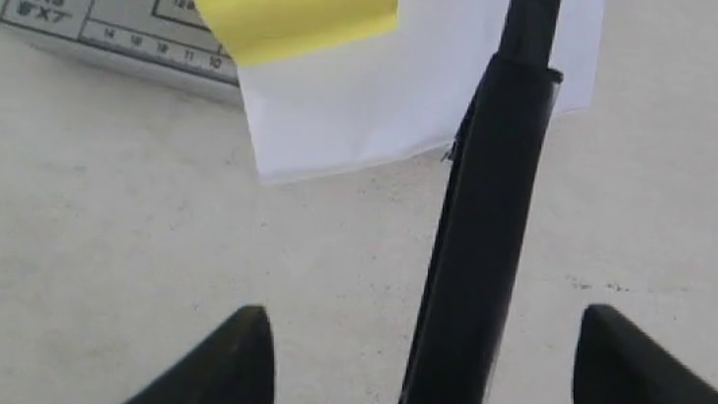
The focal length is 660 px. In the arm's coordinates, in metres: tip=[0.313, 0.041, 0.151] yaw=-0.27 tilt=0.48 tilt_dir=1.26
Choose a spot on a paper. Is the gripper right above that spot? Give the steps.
Paper: pixel (382, 100)
Going straight down, the gripper lands at: (422, 334)
Error right in the picture ≈ -0.014 m
Error up in the picture ≈ 0.076 m
Picture right, in the arm's axes = (cos(yaw), sin(yaw)) = (cos(-0.27), sin(-0.27)) = (0.964, -0.267)
Picture up, in the arm's axes = (-sin(yaw), cos(yaw)) = (0.267, 0.964)
Move = error right × picture right + error up × picture up = -0.014 × (0.964, -0.267) + 0.076 × (0.267, 0.964) = (0.007, 0.077) m
New position = tip + move = (0.313, 0.041) + (0.007, 0.077) = (0.320, 0.118) m
Length of the move = √(0.007² + 0.077²) = 0.077 m
Lined up (within 0.02 m)? 0.077 ≥ 0.02, so no
